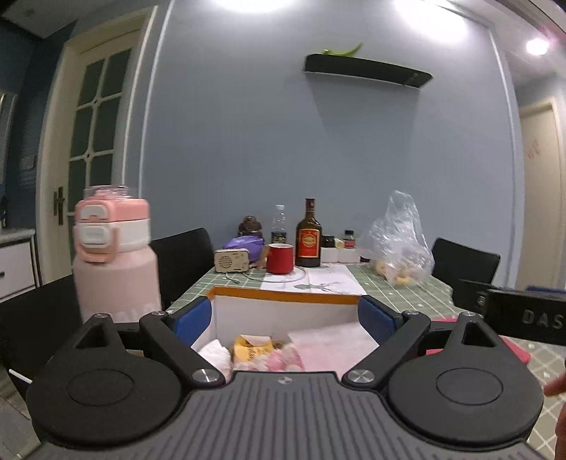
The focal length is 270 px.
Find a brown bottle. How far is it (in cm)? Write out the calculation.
Location: (309, 230)
Edges: (296, 232), (321, 233)
Size in the image = sqrt((321 - 296)^2 + (233 - 232)^2) = 25 px
Real size: about 8.8 cm
Depth = focal length * real size / size in the image = 270 * 8.8 / 25 = 95.0 cm
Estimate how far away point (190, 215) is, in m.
1.13
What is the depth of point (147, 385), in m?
0.05
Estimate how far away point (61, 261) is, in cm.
134.0
